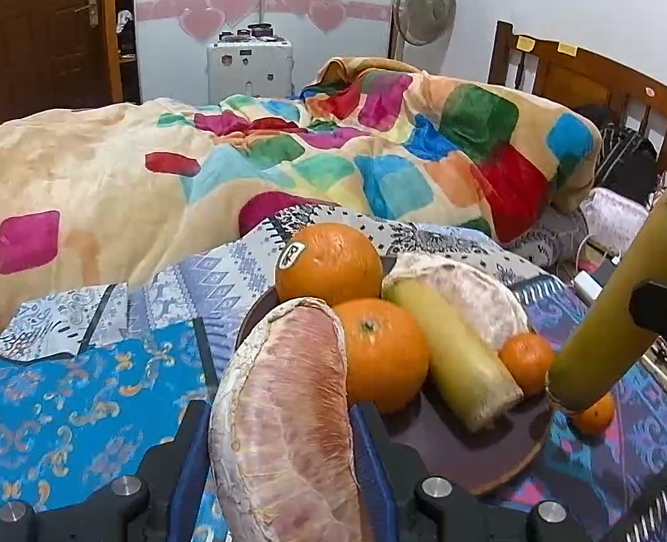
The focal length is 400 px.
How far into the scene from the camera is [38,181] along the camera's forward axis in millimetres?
439

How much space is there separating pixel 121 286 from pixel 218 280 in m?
0.101

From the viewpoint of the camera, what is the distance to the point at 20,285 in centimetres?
34.6

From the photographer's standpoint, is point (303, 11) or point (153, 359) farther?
point (303, 11)

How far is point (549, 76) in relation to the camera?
124.6 centimetres

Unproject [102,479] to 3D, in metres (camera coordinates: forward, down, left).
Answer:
(0.156, 0.105, 0.116)

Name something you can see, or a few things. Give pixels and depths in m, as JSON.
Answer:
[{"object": "dark plate", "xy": [468, 449], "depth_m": 0.184}, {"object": "bed", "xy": [76, 411], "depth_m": 0.183}, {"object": "big colorful blanket", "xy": [217, 172], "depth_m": 0.458}]

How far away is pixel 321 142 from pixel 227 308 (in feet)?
1.347

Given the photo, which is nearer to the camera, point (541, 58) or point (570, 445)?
point (570, 445)

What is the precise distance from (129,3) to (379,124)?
1.488 meters

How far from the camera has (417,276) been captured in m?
0.282

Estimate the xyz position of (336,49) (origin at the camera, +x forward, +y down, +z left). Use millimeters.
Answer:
(1902, -1197, -51)

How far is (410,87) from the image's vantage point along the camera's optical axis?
2.556 ft

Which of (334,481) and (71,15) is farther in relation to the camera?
(71,15)

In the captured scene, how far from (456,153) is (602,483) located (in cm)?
57.8

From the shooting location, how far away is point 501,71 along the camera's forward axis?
145.1cm

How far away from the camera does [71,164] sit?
19.80 inches

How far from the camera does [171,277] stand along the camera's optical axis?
37.5 cm
